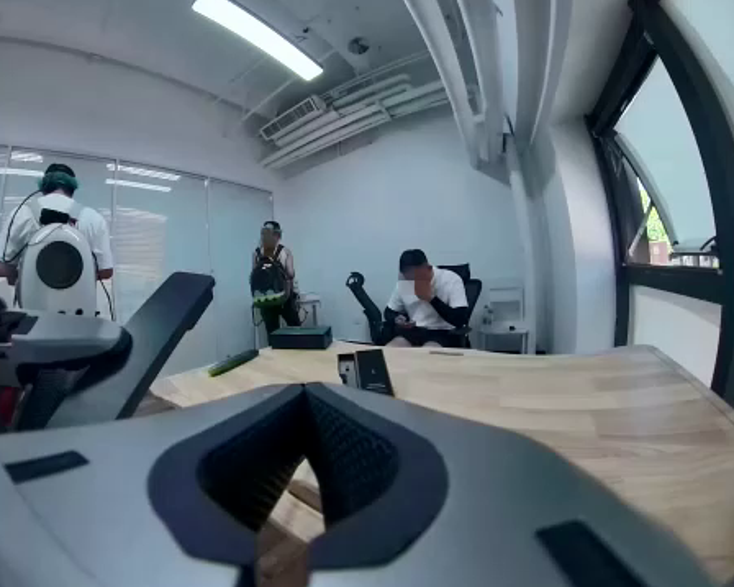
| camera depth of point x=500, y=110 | 1.3 m |
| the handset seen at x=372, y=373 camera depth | 0.6 m |
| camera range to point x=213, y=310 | 2.7 m |
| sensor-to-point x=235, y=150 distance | 2.8 m |
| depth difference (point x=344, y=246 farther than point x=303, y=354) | 2.3 m |
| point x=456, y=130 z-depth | 2.4 m |
